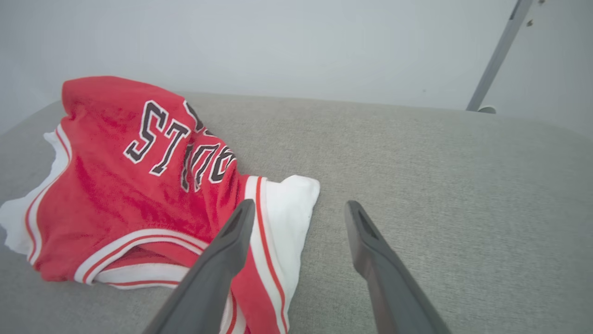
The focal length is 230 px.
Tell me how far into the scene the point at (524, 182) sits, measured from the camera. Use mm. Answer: 245 mm
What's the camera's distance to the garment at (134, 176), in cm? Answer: 21.5 cm
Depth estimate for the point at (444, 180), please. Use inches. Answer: 9.8 in
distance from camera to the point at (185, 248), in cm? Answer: 19.1 cm
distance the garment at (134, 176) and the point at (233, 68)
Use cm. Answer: 40.8 cm
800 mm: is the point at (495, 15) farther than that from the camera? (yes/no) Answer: no
